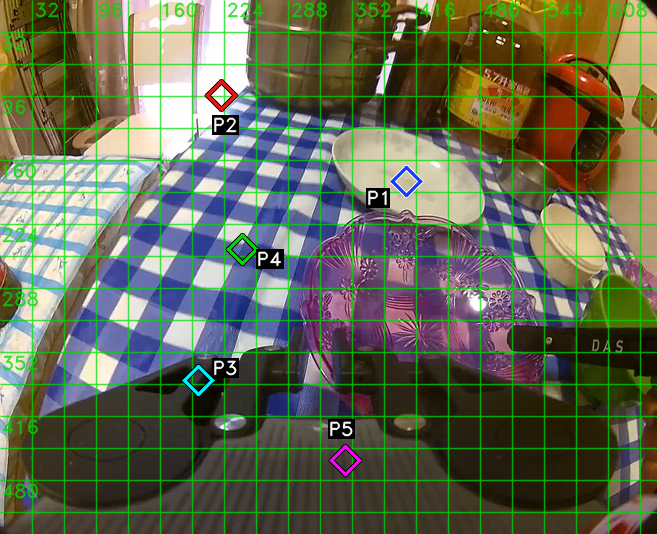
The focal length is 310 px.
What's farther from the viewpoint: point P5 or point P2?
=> point P2
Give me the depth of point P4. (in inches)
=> 10.8
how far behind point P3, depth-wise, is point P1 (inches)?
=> 12.0
